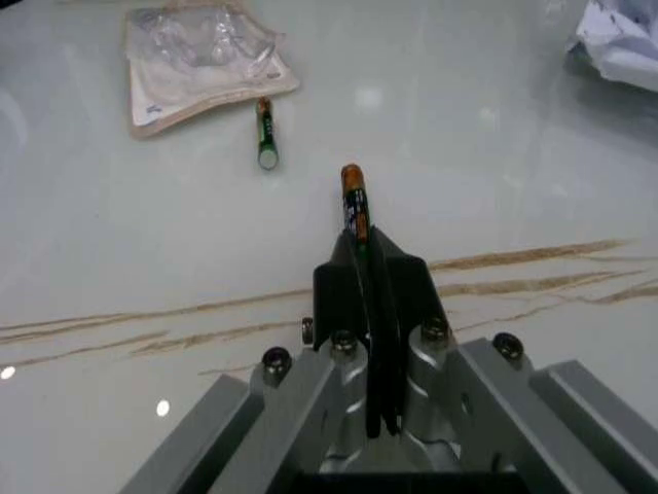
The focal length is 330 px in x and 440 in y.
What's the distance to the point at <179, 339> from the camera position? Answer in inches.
4.3in
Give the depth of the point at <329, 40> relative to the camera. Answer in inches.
9.6in
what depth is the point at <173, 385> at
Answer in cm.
10.1cm
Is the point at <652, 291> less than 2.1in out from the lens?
no
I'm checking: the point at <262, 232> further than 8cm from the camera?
yes
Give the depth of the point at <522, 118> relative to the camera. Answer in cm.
17.1cm
